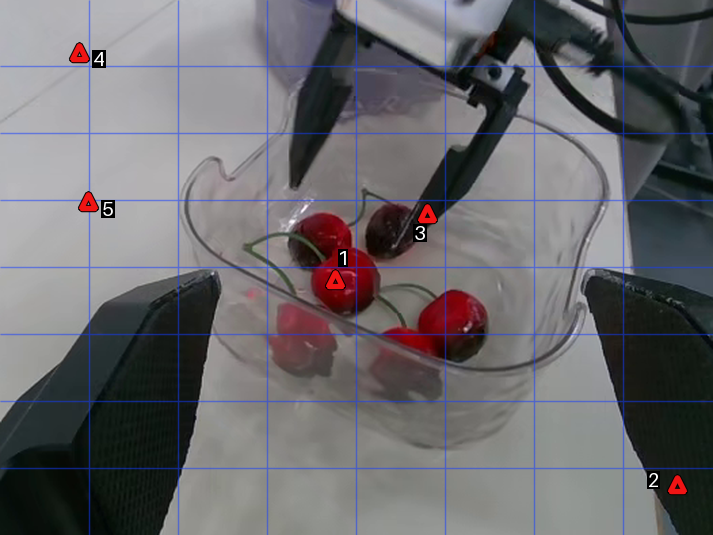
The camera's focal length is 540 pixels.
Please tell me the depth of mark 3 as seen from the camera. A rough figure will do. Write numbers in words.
Twenty-five centimetres
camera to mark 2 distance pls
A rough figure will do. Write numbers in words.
Seven centimetres
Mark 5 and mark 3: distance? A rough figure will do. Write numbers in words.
Eighteen centimetres
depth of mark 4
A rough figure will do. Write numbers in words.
Thirty-eight centimetres
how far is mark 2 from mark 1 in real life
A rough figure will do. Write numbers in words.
Eighteen centimetres
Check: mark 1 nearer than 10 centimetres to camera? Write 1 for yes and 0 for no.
0
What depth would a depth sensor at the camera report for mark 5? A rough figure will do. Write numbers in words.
Twenty-eight centimetres
